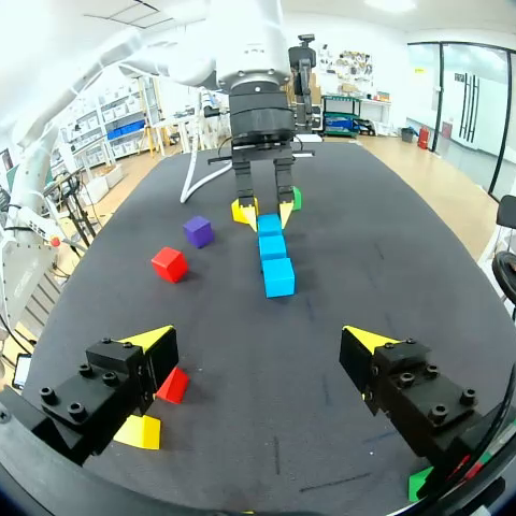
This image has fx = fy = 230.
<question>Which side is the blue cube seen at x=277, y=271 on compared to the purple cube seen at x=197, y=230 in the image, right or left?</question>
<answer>right</answer>
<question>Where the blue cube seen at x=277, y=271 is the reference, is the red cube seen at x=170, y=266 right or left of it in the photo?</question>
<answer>left</answer>
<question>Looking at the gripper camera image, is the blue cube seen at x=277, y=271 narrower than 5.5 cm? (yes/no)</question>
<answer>Yes.</answer>
